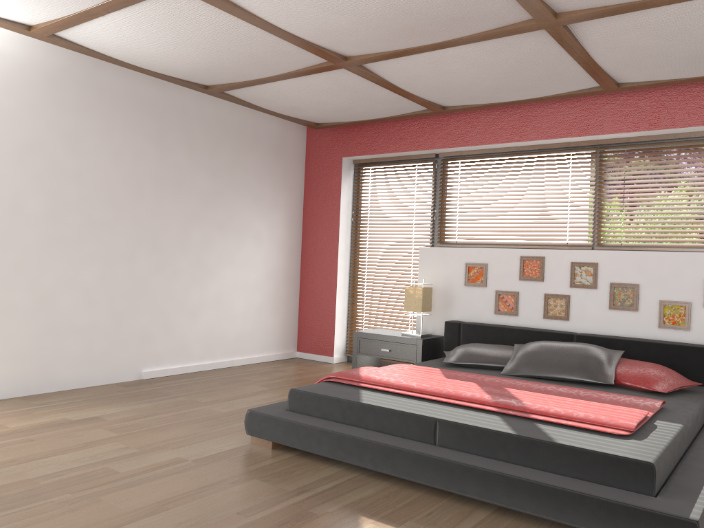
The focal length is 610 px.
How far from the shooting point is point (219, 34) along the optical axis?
363 cm

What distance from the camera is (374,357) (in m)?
5.60

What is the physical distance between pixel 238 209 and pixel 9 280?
2.15m

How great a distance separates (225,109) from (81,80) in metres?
1.40

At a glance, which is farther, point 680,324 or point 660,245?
point 660,245

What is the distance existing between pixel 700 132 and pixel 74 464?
4.60 m

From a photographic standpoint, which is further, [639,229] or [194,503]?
[639,229]

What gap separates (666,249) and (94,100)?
4.43 metres

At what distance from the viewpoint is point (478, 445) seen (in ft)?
8.84

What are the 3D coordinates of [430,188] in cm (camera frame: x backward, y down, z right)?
(-588, -73, 75)

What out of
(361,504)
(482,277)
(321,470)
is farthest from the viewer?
(482,277)

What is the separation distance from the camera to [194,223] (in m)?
5.35

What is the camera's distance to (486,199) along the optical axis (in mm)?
5479

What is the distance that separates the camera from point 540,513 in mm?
2379

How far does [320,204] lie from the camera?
6367 mm

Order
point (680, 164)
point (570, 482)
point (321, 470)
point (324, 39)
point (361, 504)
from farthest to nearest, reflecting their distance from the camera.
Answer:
point (680, 164), point (324, 39), point (321, 470), point (361, 504), point (570, 482)

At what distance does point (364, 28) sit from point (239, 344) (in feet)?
11.2

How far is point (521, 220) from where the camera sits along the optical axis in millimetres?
5336

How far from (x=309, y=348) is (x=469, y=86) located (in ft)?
10.6

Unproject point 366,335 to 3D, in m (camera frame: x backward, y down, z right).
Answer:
(-5.32, 0.63, 0.12)

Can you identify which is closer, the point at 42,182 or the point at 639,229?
the point at 42,182

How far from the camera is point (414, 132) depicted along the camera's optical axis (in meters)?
5.72

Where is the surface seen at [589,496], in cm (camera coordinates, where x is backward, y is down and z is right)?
(-228, 87, 89)
